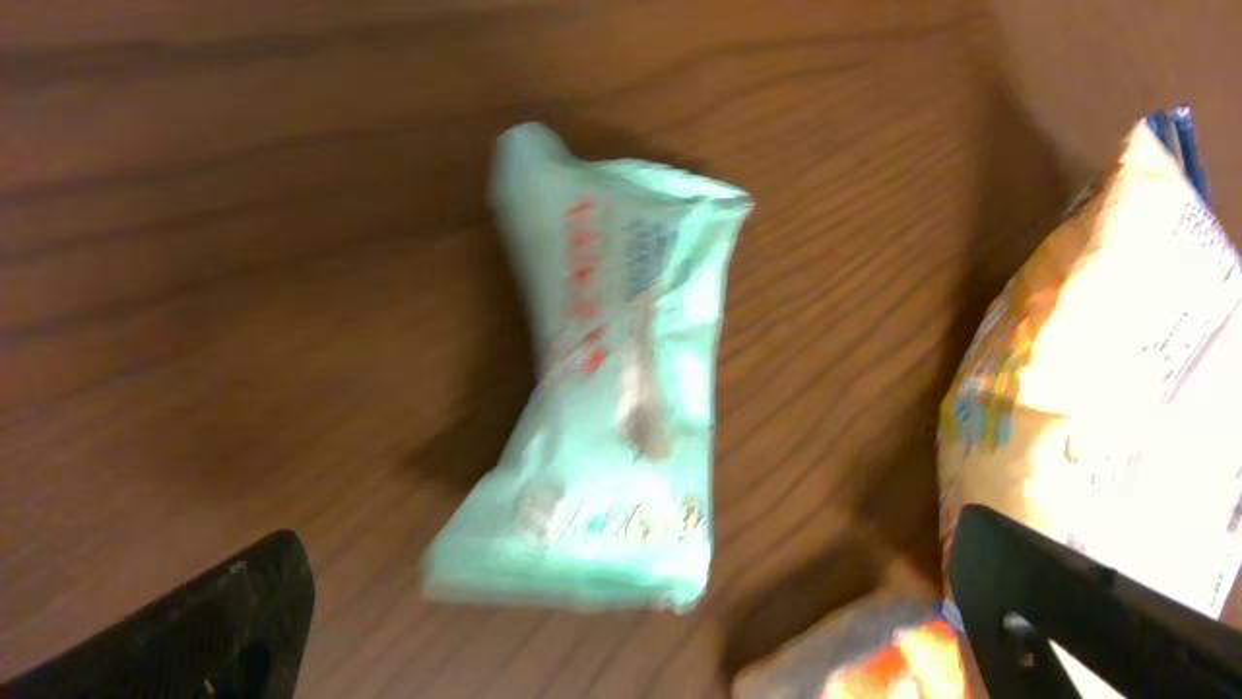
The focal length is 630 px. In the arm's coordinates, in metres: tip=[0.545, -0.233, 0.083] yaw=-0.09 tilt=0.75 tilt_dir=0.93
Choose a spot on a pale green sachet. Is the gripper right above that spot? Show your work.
Pale green sachet: pixel (604, 369)
Spot straight below the gripper: (523, 545)
Offset right in the picture: about 0.018 m
Offset up in the picture: about 0.039 m
Picture right, in the arm's axes = (cos(yaw), sin(yaw)) = (cos(-0.09), sin(-0.09)) = (0.996, -0.090)
Picture up, in the arm's axes = (-sin(yaw), cos(yaw)) = (0.090, 0.996)
Move = offset right * picture right + offset up * picture up = 0.018 * (0.996, -0.090) + 0.039 * (0.090, 0.996) = (0.021, 0.037) m
New position = tip + move = (0.545, -0.233) + (0.021, 0.037) = (0.566, -0.196) m
Distance to move = sqrt(0.021^2 + 0.037^2) = 0.043 m
Lined up (within 0.02 m)? 0.043 >= 0.02, so no
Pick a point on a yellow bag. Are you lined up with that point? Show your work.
Yellow bag: pixel (1105, 369)
Spot straight below the gripper: (523, 545)
Offset right in the picture: about 0.224 m
Offset up in the picture: about 0.054 m
Picture right, in the arm's axes = (cos(yaw), sin(yaw)) = (cos(-0.09), sin(-0.09)) = (0.996, -0.090)
Picture up, in the arm's axes = (-sin(yaw), cos(yaw)) = (0.090, 0.996)
Move = offset right * picture right + offset up * picture up = 0.224 * (0.996, -0.090) + 0.054 * (0.090, 0.996) = (0.228, 0.034) m
New position = tip + move = (0.545, -0.233) + (0.228, 0.034) = (0.773, -0.199) m
Distance to move = sqrt(0.228^2 + 0.034^2) = 0.231 m
Lined up (within 0.02 m)? 0.231 >= 0.02, so no
